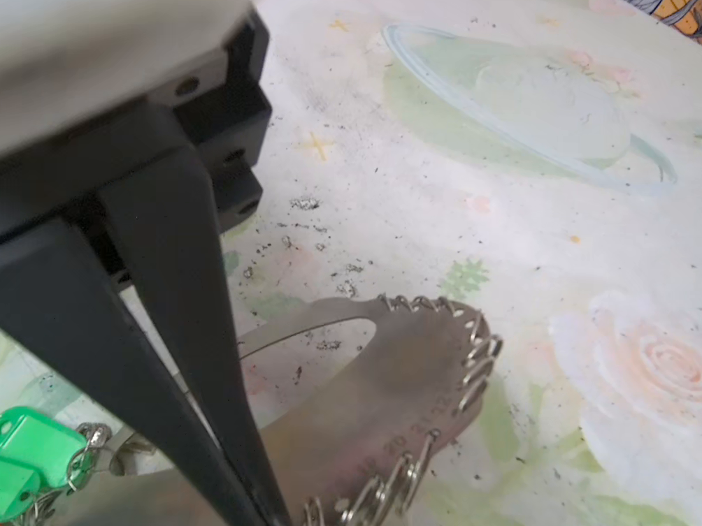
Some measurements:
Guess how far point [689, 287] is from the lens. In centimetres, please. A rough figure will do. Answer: Looks like 30 centimetres.
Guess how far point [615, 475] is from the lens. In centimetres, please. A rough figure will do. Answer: Looks like 22 centimetres.
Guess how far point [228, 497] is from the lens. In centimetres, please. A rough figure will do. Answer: Looks like 9 centimetres.
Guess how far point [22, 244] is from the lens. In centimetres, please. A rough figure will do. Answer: Looks like 8 centimetres.
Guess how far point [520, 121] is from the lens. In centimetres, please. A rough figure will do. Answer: Looks like 40 centimetres.
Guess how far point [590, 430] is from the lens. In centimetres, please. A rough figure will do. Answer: Looks like 23 centimetres.
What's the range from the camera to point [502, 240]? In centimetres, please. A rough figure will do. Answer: Maybe 31 centimetres.
